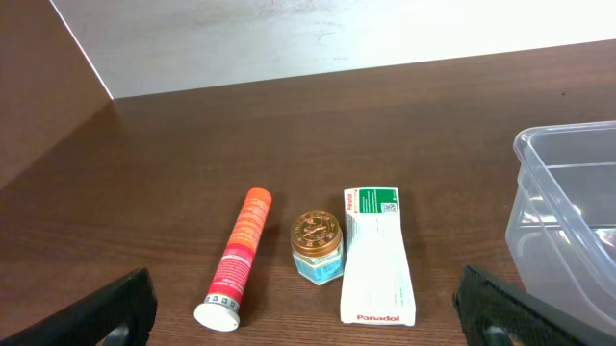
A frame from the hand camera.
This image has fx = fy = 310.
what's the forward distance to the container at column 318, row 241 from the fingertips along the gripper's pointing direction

0.119 m

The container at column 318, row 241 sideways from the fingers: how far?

0.008 m to the right

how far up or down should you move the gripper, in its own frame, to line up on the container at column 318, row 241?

0.078 m down

